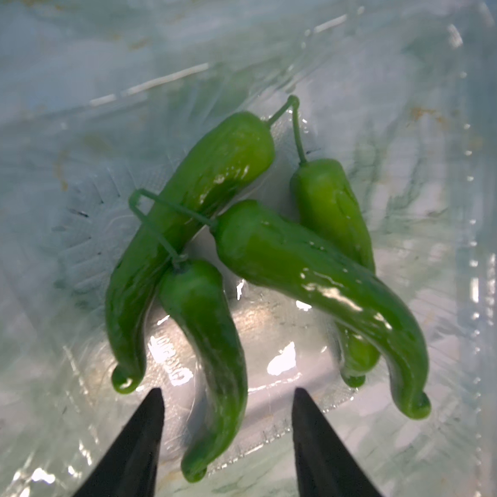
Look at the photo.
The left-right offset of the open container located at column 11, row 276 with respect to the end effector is 7.1 cm left.
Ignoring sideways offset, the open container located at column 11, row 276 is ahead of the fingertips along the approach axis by 2.0 cm.
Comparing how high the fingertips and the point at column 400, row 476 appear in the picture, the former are higher.
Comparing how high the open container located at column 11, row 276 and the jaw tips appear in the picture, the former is higher.
